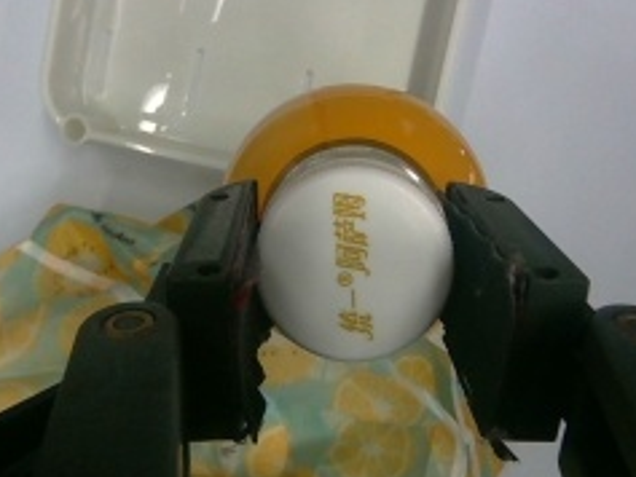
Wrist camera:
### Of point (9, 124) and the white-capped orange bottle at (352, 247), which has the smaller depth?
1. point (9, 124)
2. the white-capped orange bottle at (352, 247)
2.

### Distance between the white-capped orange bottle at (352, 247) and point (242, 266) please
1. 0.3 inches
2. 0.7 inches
2.

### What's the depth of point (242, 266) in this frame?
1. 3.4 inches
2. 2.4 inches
1.

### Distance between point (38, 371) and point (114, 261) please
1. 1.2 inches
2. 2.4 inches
2.

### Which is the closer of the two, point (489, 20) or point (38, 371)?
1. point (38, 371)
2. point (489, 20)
1.

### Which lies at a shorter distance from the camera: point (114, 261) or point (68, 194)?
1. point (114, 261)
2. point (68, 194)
1.

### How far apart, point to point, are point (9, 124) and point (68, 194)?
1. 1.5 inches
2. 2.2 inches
2.

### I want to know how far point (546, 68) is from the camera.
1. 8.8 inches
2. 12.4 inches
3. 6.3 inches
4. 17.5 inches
2.

